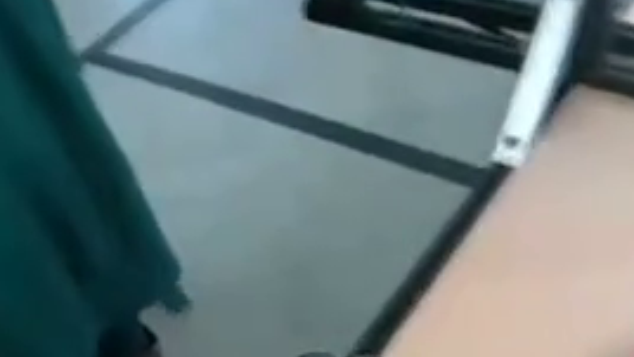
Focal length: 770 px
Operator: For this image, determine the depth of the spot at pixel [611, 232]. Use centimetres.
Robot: 61.9
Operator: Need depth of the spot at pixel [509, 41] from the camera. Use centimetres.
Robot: 81.6
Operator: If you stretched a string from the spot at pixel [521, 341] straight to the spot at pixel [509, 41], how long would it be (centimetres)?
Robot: 37.3
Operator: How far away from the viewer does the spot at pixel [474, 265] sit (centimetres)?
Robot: 61.2
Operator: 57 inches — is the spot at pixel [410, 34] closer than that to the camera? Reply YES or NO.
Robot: YES
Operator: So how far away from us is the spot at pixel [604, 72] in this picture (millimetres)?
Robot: 756
